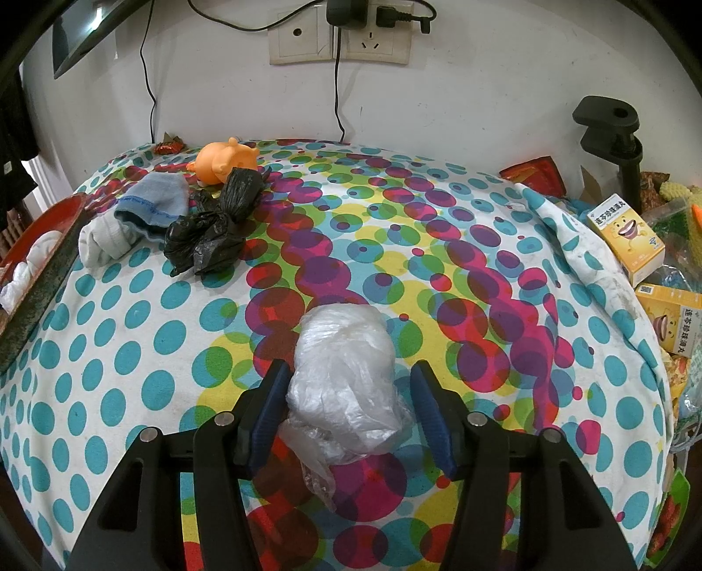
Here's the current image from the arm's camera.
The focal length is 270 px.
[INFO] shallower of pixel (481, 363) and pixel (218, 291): Pixel (481, 363).
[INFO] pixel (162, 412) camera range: 10.6 cm.
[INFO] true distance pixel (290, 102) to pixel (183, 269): 26.4 cm.
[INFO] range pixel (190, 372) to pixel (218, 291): 5.6 cm.
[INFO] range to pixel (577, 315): 14.6 cm.
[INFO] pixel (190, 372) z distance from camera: 12.2 cm.
